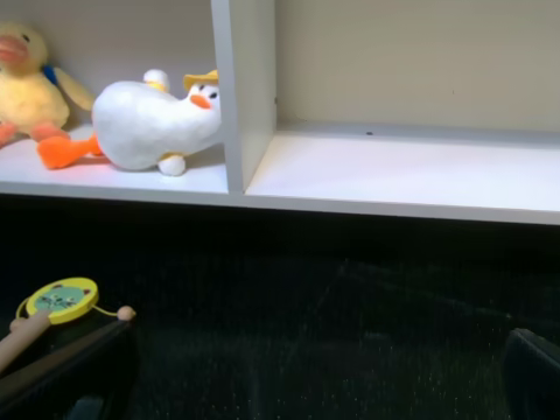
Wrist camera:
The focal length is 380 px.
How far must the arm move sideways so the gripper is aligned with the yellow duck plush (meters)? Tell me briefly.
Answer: About 0.303 m to the left, I think.
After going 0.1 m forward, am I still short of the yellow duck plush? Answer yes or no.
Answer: Yes.
